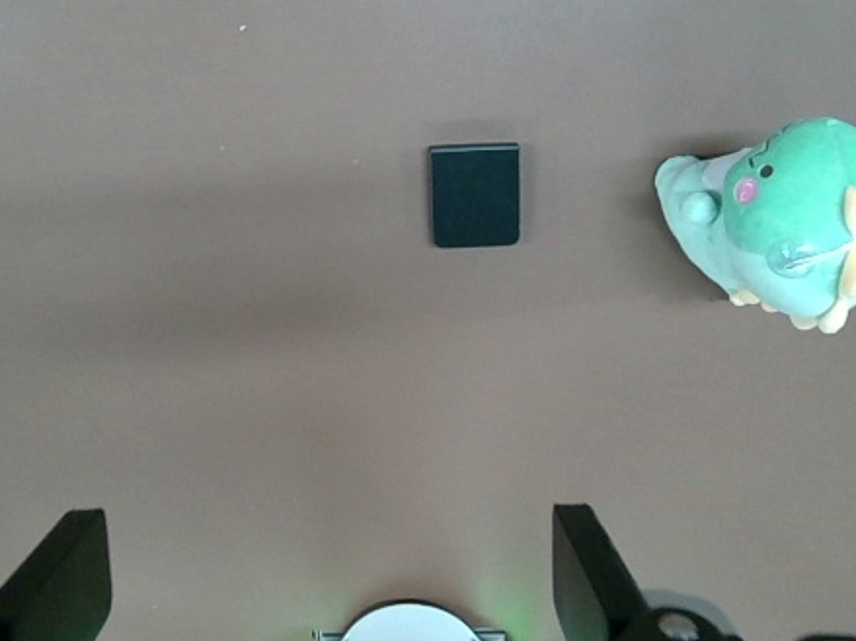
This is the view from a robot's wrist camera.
Q1. If the green plush dinosaur is pushed straight away from the black phone, which way does the green plush dinosaur slide in the image, right or left?
Options: right | left
A1. right

Q2. If a tool must reach the black phone from the side facing the green plush dinosaur, is that right or left, from the camera's view?
Options: left | right
A2. right

